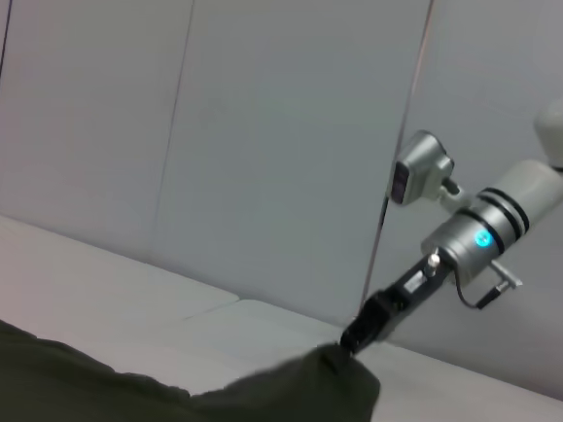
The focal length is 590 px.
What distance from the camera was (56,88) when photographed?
3.270ft

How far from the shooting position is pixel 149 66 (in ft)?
3.05

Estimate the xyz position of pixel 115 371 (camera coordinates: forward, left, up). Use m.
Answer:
(0.522, 0.147, -0.142)

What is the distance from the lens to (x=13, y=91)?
103.0 cm

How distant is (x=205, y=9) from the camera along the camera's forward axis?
0.89 m

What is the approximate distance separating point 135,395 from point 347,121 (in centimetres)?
47.8

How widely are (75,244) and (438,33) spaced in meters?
0.64

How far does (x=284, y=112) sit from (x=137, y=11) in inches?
11.77

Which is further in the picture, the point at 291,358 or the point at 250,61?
the point at 250,61

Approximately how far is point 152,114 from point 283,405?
0.57m

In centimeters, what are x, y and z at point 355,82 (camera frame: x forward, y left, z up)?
(81.2, -10.0, 17.6)

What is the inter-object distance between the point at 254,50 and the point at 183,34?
0.12m

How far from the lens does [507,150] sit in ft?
2.45

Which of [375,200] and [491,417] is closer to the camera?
[491,417]

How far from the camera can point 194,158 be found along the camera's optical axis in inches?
35.80

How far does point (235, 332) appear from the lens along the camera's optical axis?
718 millimetres

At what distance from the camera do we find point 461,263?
0.55 meters

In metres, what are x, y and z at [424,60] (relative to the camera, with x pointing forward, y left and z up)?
(0.779, -0.185, 0.195)

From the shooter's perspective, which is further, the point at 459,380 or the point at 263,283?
the point at 263,283

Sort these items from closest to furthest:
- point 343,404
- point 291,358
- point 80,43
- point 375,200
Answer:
point 343,404 < point 291,358 < point 375,200 < point 80,43

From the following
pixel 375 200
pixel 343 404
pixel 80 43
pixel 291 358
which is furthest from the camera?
pixel 80 43

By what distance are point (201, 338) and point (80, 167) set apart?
1.496 feet

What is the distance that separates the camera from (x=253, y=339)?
708 mm
